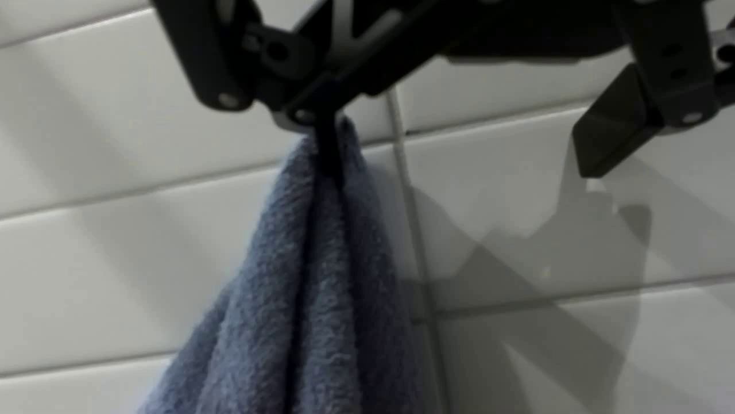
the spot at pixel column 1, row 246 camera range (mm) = 179
